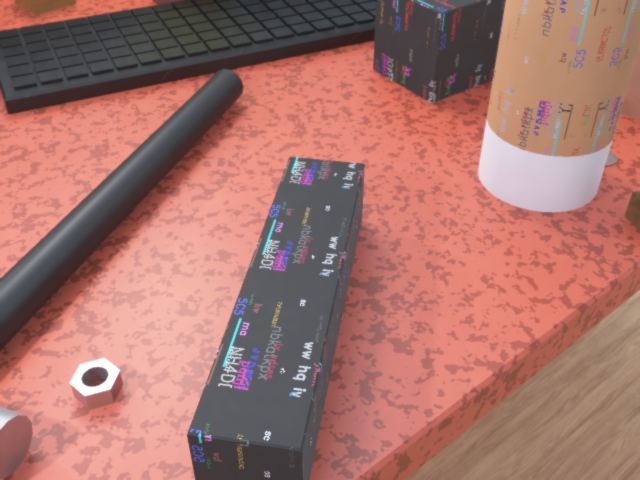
Input: What's the depth of the box @ 282,331 in this frame?
Options: 31 cm | 81 cm | 50 cm
Output: 31 cm
Input: Which object has the greater depth, the keyboard @ 168,45 or the nut @ 95,375?
Options: the nut | the keyboard
Output: the keyboard
Input: Is the distance from the camera to the surface at 228,10 smaller than the distance from the camera to the surface at 473,478?
Options: Yes | No
Output: Yes
